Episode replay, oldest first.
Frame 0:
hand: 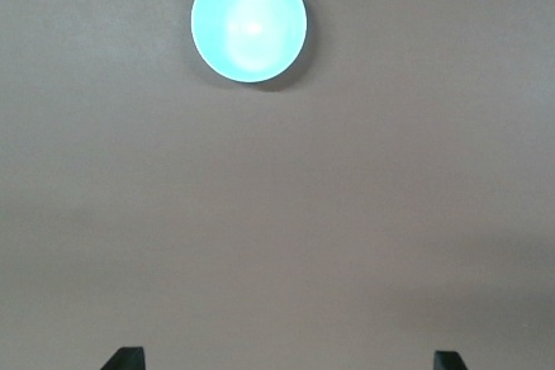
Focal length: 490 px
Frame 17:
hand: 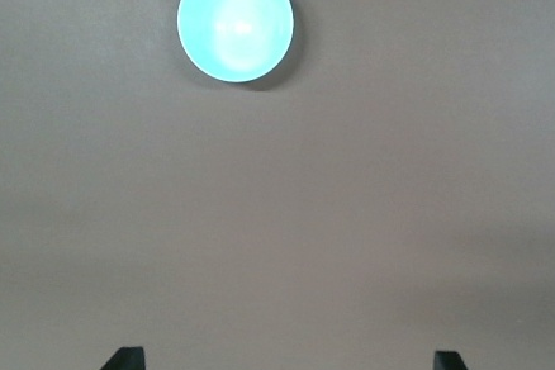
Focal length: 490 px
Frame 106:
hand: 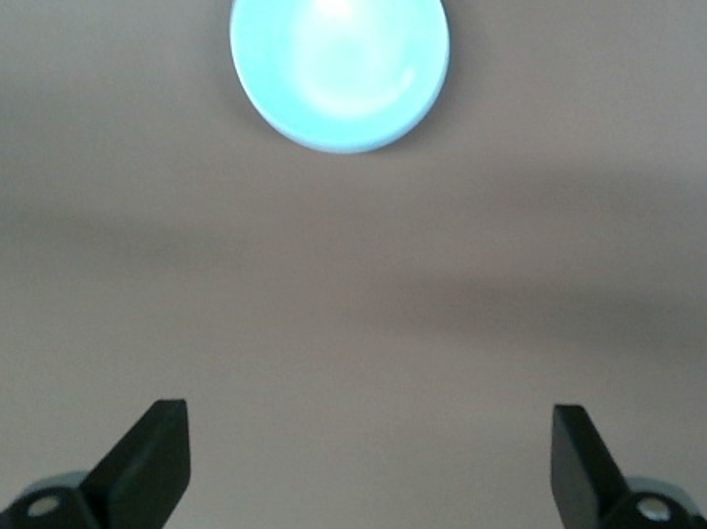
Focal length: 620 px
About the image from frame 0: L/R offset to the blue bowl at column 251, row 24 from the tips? 7 centimeters to the left
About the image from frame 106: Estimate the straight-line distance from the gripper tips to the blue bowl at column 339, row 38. 26 centimeters
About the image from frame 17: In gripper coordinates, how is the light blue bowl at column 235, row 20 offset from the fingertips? 9 centimeters to the left; 19 centimeters up; 40 centimeters forward
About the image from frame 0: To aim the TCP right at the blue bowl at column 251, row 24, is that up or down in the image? up
